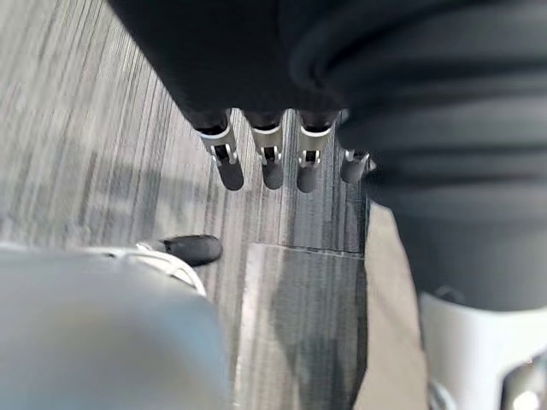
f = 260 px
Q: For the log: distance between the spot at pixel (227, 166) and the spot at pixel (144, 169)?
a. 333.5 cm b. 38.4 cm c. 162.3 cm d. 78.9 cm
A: b
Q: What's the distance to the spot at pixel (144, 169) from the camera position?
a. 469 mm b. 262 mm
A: a
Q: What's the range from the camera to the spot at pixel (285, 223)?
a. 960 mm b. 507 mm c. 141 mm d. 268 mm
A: b
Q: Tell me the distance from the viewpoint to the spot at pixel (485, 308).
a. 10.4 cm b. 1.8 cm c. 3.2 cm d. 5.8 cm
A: d
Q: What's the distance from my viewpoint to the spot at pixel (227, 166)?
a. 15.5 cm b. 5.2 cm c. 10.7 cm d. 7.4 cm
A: a
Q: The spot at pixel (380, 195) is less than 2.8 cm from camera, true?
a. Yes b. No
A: b
